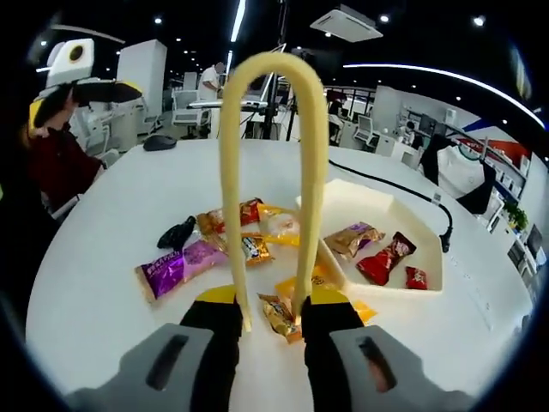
The spot at pixel column 395, row 142 — depth?
2421 mm.
Distance of the small black packet seen at column 177, row 233 relative to the cream container seen at column 390, row 226?
279 mm.
camera to the spot at pixel column 131, row 160 longer than camera to the pale round sweet seen at column 281, row 226?
Yes.
ok so the purple packet seen at column 176, row 267 and the dark-and-gold candy seen at column 255, row 249, which one is further away from the camera in this shot
The dark-and-gold candy.
Guess how far the gold-brown wrapped candy seen at column 280, row 315 is from the lens.
106 mm.
